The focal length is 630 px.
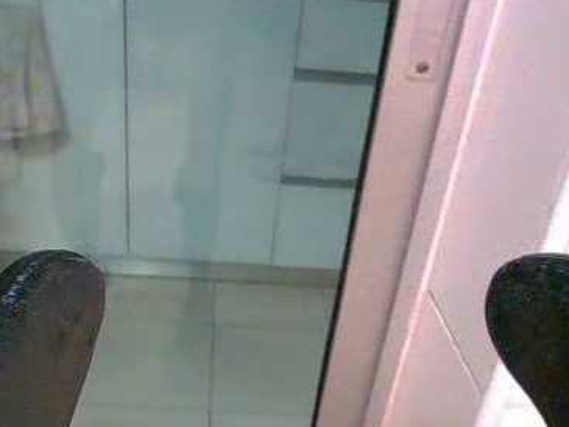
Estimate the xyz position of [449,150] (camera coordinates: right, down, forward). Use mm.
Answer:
(116, -44, 456)

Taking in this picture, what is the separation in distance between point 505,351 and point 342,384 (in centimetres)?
49.4

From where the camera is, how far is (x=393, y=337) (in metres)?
0.54

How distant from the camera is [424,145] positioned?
0.47 m

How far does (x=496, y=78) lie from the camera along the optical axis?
1.334 feet

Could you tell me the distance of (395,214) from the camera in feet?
1.64

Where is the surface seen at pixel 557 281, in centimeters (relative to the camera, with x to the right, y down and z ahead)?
(3.8, 1.0, 9.1)

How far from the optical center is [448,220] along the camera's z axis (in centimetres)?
47.3

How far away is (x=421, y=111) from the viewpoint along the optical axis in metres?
0.46

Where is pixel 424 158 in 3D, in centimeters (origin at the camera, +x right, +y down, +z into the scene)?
(10.3, -4.0, 47.7)

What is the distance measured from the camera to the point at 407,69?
0.44 meters

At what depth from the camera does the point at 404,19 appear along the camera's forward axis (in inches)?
16.82

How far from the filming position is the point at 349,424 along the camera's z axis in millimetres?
609
